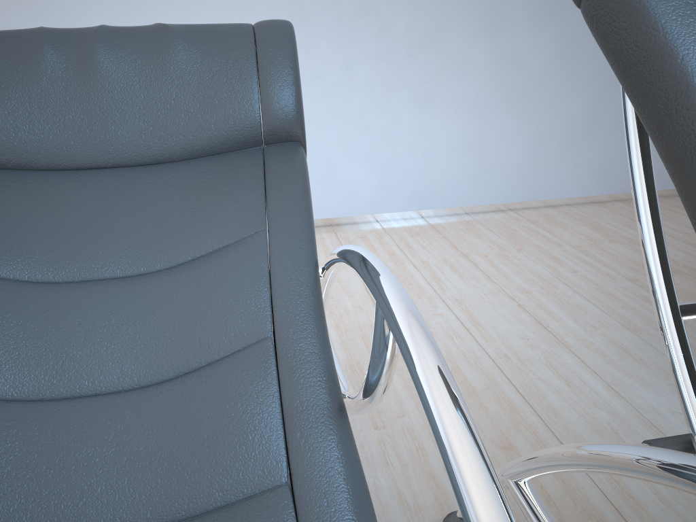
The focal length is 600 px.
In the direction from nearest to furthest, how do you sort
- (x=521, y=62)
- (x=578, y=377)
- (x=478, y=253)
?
(x=578, y=377)
(x=478, y=253)
(x=521, y=62)

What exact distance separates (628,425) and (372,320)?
875mm

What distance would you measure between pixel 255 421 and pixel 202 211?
40 cm

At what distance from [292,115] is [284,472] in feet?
2.13

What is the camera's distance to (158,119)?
1.11 metres

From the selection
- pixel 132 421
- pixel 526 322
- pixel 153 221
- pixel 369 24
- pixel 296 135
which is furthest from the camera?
pixel 369 24

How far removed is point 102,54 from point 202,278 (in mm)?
504

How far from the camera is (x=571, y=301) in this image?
7.10 ft

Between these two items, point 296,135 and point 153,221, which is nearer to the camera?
point 153,221

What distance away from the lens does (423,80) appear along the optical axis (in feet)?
9.85

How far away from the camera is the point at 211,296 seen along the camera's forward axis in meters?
0.89

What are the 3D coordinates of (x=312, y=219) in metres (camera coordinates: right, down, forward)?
(-0.06, -0.07, 1.00)

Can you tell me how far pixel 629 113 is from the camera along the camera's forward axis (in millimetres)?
632

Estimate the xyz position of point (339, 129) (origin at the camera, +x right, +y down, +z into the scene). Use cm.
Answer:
(-4, -66, 301)

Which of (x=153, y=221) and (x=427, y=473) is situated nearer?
(x=153, y=221)

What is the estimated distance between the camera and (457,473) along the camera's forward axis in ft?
1.36

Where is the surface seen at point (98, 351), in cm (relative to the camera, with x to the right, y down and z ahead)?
(-35, 13, 86)

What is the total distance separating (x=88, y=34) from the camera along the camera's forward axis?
1124 millimetres

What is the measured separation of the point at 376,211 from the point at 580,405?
1806mm

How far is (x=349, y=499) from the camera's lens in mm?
710

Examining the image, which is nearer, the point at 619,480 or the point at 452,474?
the point at 452,474

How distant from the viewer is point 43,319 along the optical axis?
2.87ft

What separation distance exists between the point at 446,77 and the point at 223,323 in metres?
2.47
